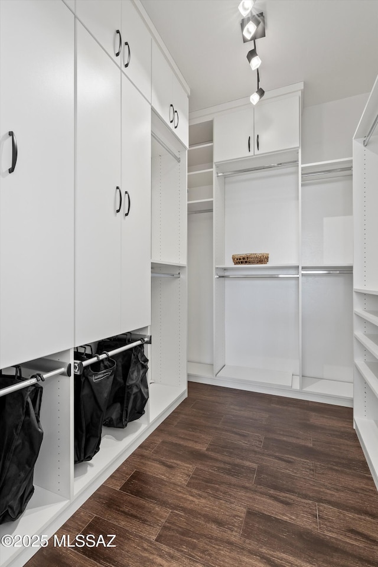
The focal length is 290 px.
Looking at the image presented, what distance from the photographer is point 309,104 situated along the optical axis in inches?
112

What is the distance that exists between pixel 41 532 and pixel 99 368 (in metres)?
0.69

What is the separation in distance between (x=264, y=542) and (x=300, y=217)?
2254mm

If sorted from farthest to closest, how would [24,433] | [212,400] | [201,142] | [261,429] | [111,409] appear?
1. [201,142]
2. [212,400]
3. [261,429]
4. [111,409]
5. [24,433]

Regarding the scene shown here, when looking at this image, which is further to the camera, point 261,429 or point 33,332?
point 261,429

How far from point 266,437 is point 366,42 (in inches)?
115

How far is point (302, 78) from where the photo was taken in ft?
8.16

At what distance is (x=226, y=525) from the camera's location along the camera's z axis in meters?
1.26

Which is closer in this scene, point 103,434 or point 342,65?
point 103,434

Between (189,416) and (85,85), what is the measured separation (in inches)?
88.0

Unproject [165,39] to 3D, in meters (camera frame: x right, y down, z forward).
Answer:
(-0.17, -1.76, 2.07)

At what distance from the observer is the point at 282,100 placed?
8.56 feet

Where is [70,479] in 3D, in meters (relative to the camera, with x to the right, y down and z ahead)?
(-0.53, 0.88, 1.29)

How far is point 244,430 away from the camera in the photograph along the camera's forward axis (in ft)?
6.75

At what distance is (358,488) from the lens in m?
1.49

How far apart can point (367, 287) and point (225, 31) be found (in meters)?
2.03

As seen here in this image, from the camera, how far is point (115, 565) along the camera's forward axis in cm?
109

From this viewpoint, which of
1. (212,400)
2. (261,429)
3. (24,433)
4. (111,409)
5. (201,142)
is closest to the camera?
(24,433)

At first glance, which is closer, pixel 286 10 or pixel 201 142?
pixel 286 10

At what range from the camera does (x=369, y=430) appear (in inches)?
74.7

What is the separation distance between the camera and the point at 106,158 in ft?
5.00

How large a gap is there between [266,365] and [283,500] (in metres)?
1.69

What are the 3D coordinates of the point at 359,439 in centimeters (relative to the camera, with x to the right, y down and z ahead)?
(114, 104, 192)
